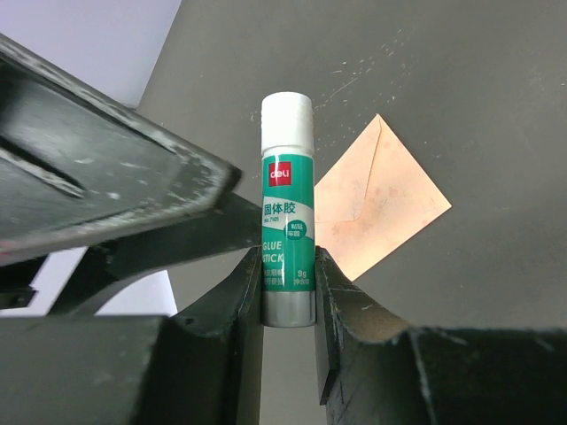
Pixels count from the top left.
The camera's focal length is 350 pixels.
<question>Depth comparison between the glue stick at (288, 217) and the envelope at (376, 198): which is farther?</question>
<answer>envelope</answer>
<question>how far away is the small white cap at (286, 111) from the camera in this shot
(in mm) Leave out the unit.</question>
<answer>127</answer>
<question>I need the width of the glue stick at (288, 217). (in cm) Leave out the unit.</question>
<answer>1.8</answer>
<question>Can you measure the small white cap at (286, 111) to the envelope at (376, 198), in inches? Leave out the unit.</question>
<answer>9.1</answer>
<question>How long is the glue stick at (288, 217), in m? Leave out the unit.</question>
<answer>0.084</answer>
